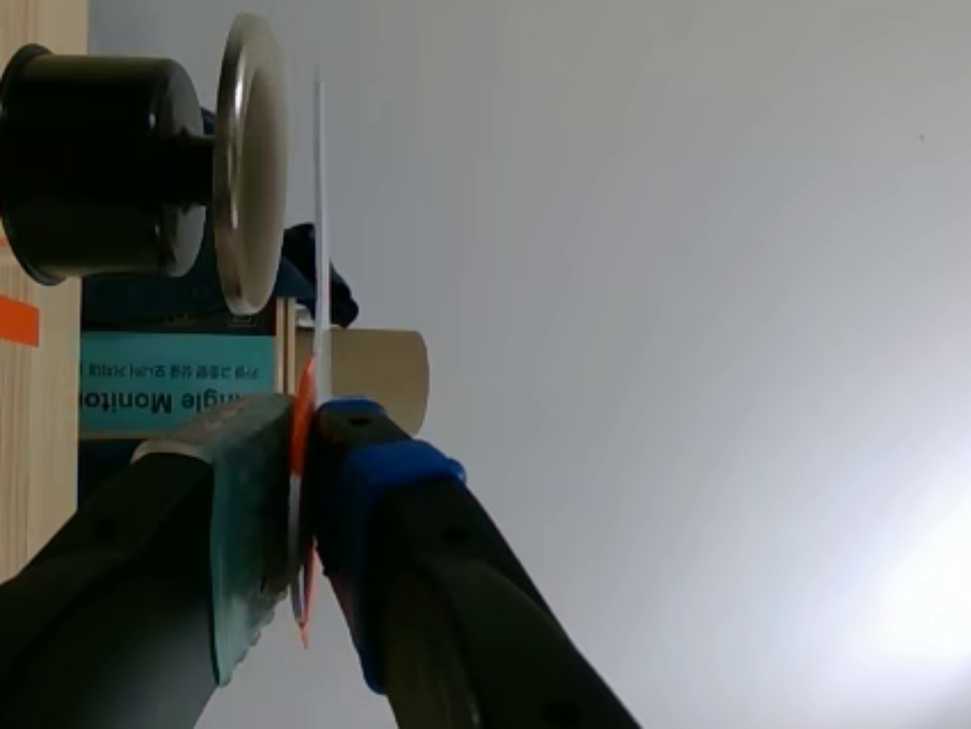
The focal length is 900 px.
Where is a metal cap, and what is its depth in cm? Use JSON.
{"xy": [245, 163], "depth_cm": 13.3}
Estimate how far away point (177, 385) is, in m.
0.583
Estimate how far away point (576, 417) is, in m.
1.249
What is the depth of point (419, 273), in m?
1.081
